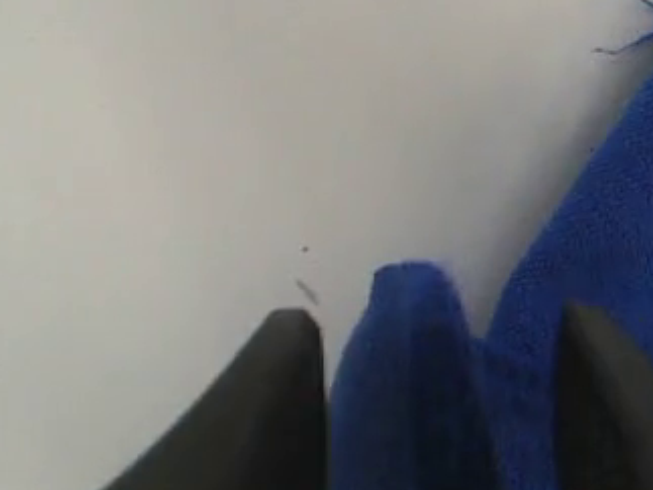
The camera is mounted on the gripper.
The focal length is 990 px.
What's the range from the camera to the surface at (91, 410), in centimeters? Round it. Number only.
19
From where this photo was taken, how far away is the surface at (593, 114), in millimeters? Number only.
222
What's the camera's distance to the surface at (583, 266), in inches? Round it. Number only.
8
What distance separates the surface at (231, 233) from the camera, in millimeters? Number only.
200
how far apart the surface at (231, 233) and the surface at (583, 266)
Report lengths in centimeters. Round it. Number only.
7
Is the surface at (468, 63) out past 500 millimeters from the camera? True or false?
False
